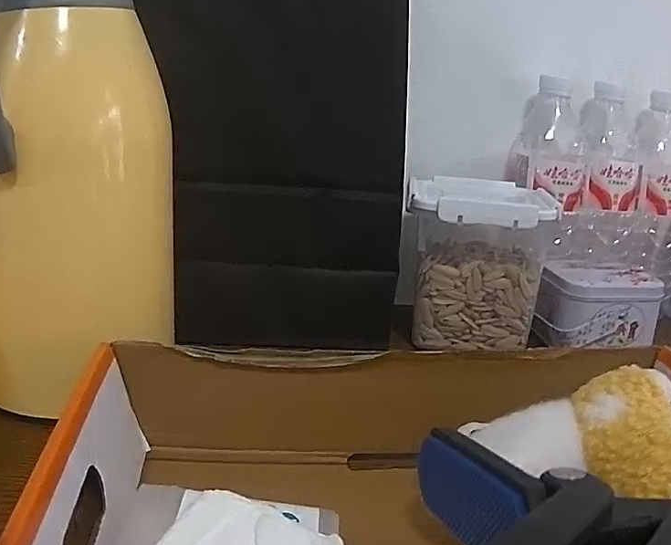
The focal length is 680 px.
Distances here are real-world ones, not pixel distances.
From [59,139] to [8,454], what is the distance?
0.597ft

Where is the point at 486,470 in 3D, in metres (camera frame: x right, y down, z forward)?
(0.028, 0.035, 0.119)

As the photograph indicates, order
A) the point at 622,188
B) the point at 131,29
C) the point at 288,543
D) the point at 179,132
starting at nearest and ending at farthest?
the point at 288,543 → the point at 131,29 → the point at 179,132 → the point at 622,188

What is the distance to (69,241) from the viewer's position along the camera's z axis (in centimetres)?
36.4

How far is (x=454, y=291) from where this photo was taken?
52.9 cm

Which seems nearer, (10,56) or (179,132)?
(10,56)

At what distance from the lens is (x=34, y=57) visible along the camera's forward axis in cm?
33.6

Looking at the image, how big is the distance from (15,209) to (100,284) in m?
0.067

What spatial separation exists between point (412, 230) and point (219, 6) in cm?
23.5

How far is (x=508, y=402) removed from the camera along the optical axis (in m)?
0.377

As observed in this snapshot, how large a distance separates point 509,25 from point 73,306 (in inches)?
18.44

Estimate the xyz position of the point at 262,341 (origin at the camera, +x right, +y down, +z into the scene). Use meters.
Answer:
(-0.058, 0.055, 0.539)

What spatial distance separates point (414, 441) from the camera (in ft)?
1.241

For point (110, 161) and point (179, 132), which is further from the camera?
point (179, 132)

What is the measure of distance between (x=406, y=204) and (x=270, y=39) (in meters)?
0.174

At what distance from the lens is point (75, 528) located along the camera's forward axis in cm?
23.1

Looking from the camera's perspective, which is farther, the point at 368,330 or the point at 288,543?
the point at 368,330

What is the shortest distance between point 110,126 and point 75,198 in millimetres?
46

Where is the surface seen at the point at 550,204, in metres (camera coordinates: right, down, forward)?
(0.173, -0.053, 0.525)

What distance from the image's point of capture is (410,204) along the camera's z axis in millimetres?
520

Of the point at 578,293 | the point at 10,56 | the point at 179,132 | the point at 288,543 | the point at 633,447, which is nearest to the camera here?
the point at 288,543

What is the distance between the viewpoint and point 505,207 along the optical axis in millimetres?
500

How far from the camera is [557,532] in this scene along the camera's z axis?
0.275 ft
